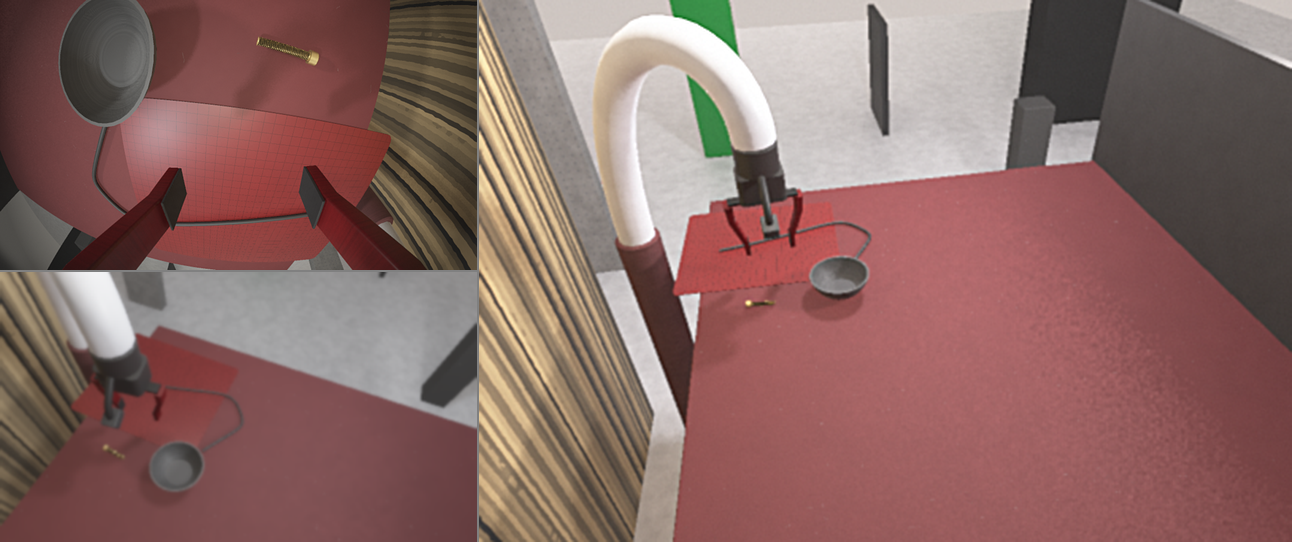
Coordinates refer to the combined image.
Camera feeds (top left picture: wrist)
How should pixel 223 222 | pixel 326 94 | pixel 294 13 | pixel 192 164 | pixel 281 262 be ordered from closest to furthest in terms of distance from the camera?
pixel 294 13 → pixel 326 94 → pixel 192 164 → pixel 223 222 → pixel 281 262

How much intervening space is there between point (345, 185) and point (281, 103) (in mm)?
143

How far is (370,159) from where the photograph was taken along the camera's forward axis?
17.8 cm

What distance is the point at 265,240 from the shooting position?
0.792ft

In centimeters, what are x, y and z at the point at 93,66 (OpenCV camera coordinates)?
(-14.2, -6.8, 12.5)

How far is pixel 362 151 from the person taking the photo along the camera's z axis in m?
0.174

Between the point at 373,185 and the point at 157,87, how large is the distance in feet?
2.031

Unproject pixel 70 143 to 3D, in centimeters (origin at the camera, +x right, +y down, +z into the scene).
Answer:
(-23.9, 1.2, 17.3)

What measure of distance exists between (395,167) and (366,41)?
1.430 ft

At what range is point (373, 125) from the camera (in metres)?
0.475

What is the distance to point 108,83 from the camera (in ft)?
0.448

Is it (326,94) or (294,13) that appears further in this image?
(326,94)

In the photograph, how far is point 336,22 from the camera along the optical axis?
0.119 meters

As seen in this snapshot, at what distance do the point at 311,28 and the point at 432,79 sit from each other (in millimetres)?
423

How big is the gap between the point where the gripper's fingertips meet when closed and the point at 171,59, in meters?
0.116

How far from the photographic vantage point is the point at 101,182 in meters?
0.199

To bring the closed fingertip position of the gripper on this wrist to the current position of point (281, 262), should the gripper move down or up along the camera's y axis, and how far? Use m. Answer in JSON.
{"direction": "down", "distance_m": 0.228}

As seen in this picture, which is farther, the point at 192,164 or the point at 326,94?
the point at 192,164

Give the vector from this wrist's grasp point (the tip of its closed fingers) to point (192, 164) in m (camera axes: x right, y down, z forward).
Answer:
(-0.051, 0.002, 0.075)

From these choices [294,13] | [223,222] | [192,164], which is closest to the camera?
[294,13]

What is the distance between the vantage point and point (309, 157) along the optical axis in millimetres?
176

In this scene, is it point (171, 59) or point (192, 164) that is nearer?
point (171, 59)

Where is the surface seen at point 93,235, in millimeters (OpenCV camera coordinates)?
(-352, 247, 283)

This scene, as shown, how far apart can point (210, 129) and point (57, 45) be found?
0.228 m

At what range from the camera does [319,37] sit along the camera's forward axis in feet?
0.416

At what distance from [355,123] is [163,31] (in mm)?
206

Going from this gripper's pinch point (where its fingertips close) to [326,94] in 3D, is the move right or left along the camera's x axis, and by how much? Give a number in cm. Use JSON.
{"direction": "right", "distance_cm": 7.9}
